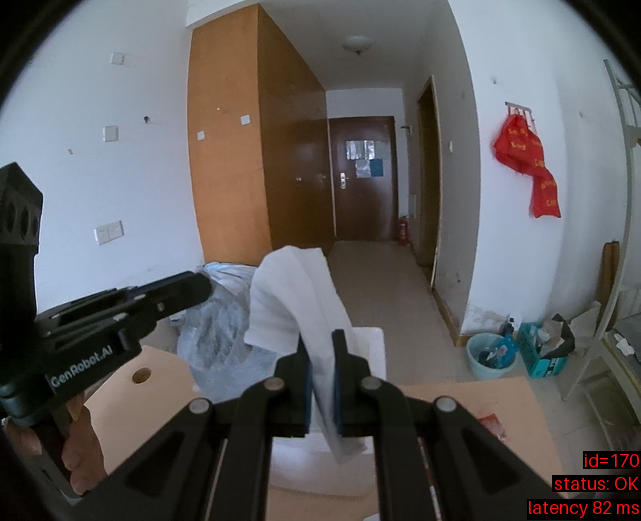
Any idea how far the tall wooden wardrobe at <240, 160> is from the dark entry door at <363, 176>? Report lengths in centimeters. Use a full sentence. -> The Euclidean distance from the tall wooden wardrobe at <240, 160> to the dark entry door at <363, 176> measures 257 cm.
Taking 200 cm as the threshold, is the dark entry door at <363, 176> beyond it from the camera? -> yep
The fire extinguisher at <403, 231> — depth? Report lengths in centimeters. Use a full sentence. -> From the viewpoint of this photo, the fire extinguisher at <403, 231> is 355 cm away.
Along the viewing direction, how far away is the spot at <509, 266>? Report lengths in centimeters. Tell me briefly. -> The spot at <509, 266> is at a depth of 118 cm.
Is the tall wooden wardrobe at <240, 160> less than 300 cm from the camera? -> yep
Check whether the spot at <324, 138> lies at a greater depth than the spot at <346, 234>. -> nope
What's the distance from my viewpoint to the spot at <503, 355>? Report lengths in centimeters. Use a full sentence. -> Relative to the camera, the spot at <503, 355> sits at a depth of 108 cm.
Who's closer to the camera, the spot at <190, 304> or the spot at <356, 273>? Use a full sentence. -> Looking at the spot at <190, 304> and the spot at <356, 273>, the camera sits closer to the spot at <190, 304>.
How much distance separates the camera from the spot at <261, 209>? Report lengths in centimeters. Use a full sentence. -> Along the camera's viewing axis, the spot at <261, 209> is 148 cm out.
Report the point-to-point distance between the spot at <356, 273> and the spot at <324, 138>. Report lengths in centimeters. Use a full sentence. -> The estimated distance from the spot at <324, 138> to the spot at <356, 273> is 197 cm.
